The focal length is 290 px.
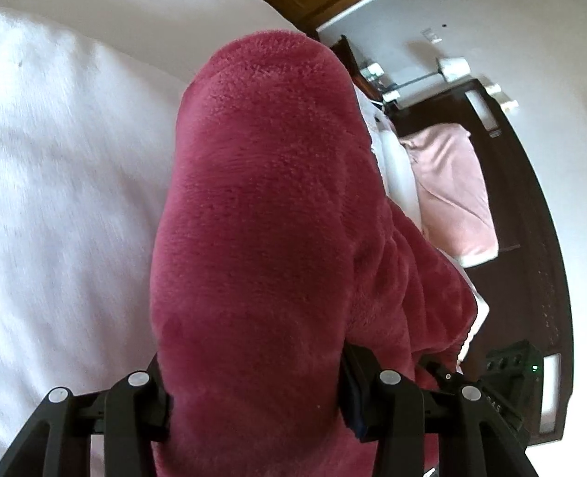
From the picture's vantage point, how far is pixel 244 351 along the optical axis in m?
0.070

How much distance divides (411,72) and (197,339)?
2055mm

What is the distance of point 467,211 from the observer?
39.60 inches

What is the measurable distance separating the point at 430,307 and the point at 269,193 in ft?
0.501

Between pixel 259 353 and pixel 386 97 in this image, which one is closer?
pixel 259 353

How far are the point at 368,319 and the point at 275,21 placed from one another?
3.755 feet

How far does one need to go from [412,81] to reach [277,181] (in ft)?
5.941

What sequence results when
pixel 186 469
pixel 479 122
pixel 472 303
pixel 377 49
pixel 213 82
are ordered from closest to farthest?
pixel 186 469 → pixel 213 82 → pixel 472 303 → pixel 479 122 → pixel 377 49

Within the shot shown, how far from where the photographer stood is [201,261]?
7.1 centimetres

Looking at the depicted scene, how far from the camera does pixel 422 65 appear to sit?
4.949ft

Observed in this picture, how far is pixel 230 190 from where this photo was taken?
7.4 centimetres

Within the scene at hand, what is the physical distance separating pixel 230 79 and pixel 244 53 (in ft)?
0.042

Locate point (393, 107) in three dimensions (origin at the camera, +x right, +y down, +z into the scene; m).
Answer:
(0.616, -0.786, 1.519)

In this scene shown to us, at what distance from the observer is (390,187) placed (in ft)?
3.573

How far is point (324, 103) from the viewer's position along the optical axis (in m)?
0.090

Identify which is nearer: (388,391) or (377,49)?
(388,391)

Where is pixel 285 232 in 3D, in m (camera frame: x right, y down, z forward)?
(-0.002, -0.002, 0.078)

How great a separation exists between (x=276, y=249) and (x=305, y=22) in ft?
10.874

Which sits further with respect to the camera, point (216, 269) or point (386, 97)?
point (386, 97)

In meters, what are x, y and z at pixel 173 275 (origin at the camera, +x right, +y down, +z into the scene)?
(-0.032, 0.010, 0.072)

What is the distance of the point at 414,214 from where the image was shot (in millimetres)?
1066

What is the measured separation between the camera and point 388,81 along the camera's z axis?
164.4 centimetres

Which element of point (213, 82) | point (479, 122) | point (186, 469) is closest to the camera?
point (186, 469)
